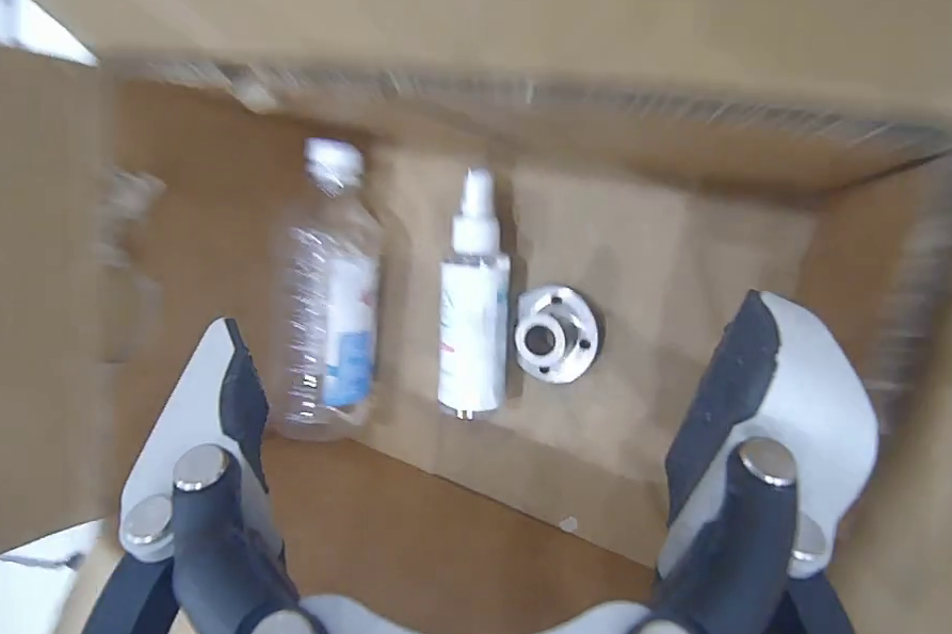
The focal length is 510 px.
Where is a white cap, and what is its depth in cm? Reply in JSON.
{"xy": [474, 225], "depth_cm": 27.7}
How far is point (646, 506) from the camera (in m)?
0.290
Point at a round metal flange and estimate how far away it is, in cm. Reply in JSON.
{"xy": [554, 323], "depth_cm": 27.8}
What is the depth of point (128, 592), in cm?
7.6
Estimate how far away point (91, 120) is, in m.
0.209
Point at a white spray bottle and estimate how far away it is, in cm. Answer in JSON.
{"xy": [474, 276], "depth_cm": 27.7}
